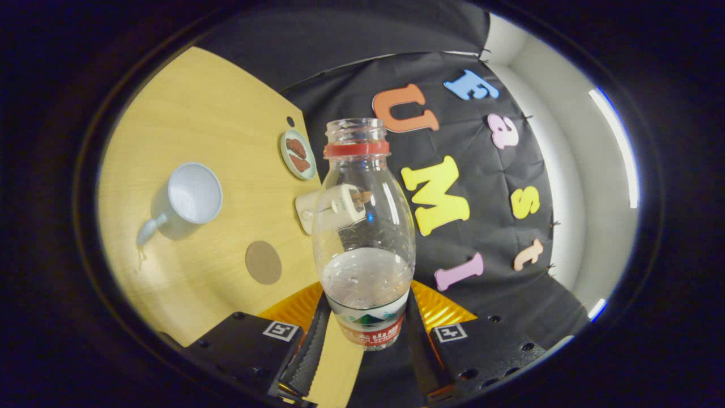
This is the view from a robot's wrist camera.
Give the depth of the small plate near (298,154) relative to the camera. Round it.
The depth is 25 in.
Does the camera see the round brown coaster near (263,262) at a greater distance than the spot at pixel (397,259)? Answer yes or no.
Yes
Which is more close to camera, the spot at pixel (267,322) or the spot at pixel (272,299)?
Looks like the spot at pixel (267,322).
Camera distance of the spot at pixel (432,103)? Round it.
About 31 in from the camera.
Give an estimate of the distance between the round brown coaster near (263,262) and the small plate near (298,154). Round it.
Estimated: 19 in.
What depth would a depth sensor at the camera report for the spot at pixel (492,165)? Round it.
Around 32 in.
From the camera, how far is the spot at pixel (417,163)? Round it.
The camera is 32 in from the spot at pixel (417,163).
Find the distance between the spot at pixel (261,172) and the camera. Round it.
Roughly 16 in from the viewpoint.
